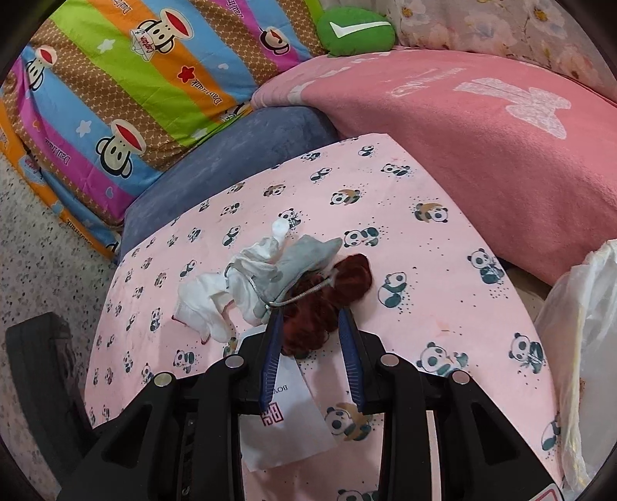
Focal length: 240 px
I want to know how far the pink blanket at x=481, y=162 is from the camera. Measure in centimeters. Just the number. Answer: 26.2
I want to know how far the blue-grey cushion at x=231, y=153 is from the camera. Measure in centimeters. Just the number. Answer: 57.4
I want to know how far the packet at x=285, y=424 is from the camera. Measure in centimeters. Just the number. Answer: 14.7
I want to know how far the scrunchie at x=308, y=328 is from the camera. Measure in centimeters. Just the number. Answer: 16.2
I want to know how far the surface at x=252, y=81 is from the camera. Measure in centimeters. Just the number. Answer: 74.0
